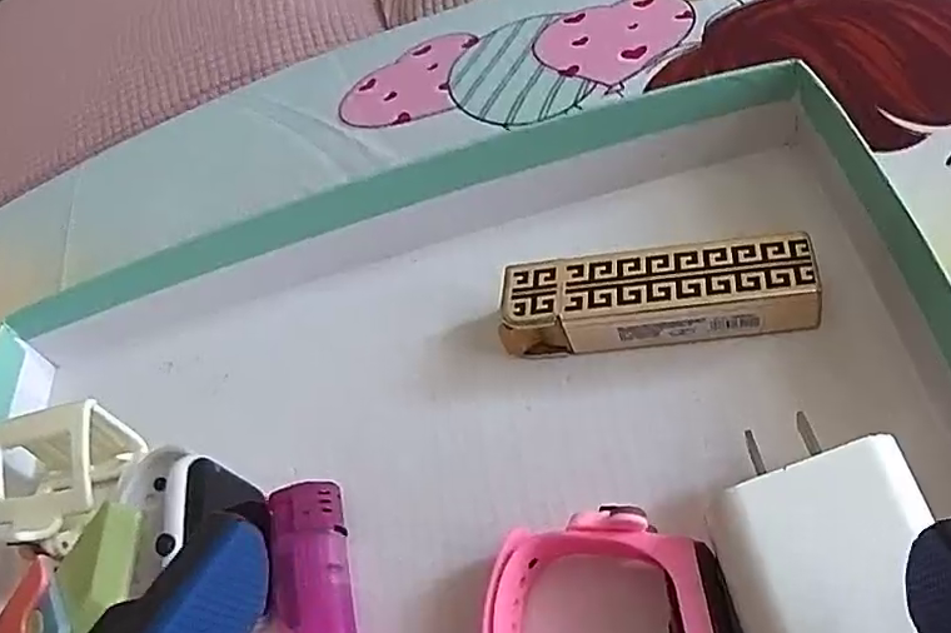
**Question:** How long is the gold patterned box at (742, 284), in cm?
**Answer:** Around 7.9 centimeters.

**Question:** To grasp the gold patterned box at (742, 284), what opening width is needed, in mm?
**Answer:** Around 24 millimeters.

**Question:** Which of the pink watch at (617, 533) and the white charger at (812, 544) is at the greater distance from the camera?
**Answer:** The pink watch.

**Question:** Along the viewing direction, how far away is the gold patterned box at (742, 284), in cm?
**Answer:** Around 18.4 centimeters.

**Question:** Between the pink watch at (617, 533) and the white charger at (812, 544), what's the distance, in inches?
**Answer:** Around 1.6 inches.

